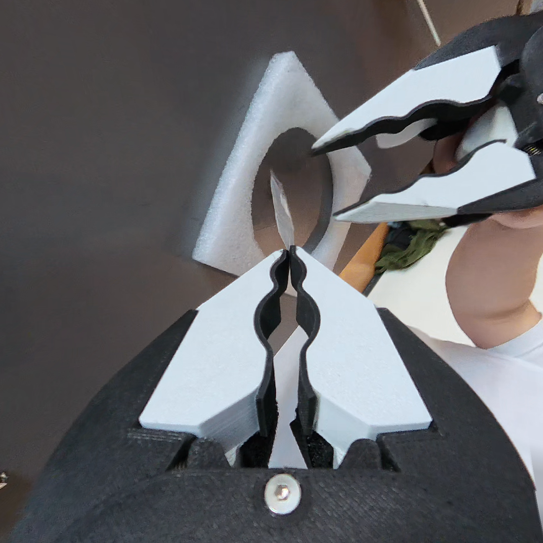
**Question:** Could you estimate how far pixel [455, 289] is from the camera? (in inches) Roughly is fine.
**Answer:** 14 inches

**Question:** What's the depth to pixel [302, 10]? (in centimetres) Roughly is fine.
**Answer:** 17 centimetres

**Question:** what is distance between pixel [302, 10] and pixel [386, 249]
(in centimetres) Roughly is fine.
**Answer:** 289 centimetres

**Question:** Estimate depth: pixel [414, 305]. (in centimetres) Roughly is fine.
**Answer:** 249 centimetres

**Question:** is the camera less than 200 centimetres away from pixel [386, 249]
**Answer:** no

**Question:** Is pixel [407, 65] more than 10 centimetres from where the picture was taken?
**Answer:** yes

